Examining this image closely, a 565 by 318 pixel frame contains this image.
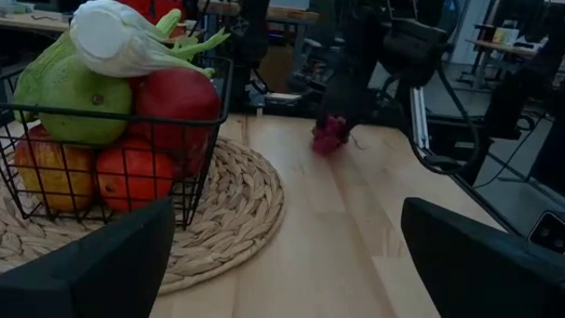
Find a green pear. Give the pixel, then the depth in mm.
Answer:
(76, 100), 267 mm

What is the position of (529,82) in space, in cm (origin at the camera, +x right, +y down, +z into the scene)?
(53.2, -16.4, 77.8)

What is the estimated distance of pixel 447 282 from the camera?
3.45 inches

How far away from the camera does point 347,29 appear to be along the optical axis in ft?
1.658

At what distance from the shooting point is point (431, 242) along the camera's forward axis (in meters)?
0.093

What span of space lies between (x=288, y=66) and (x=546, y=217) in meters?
2.426

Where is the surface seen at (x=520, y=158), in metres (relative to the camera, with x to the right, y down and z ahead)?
(2.179, -0.006, 3.322)

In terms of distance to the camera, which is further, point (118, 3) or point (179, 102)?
point (179, 102)

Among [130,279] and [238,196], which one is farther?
[238,196]

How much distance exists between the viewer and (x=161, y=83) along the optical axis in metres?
0.307

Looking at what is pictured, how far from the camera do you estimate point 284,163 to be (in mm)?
540

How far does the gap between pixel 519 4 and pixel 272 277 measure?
18.369 feet

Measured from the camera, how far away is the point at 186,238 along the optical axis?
1.098 ft

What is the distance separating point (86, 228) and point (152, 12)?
2.202m

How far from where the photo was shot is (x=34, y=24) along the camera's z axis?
218.6 cm

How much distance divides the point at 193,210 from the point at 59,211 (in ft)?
0.427

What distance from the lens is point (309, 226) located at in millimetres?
401

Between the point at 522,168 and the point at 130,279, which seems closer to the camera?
the point at 130,279
